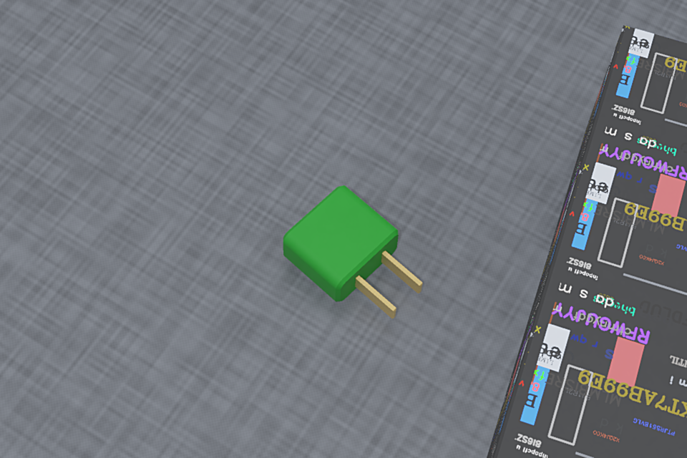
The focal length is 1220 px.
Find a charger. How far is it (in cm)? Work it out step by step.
Location: (346, 247)
Edge pixels: (325, 293), (388, 222)
Span in pixels = √((388 - 325)² + (293 - 222)²) = 95 px
Physical span ≈ 3.1 cm
Distance from the camera = focal length × physical span / span in pixels = 1220 × 3.1 / 95 = 39.8 cm
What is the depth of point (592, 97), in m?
0.448
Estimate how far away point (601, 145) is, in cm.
36.8
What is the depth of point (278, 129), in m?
0.439
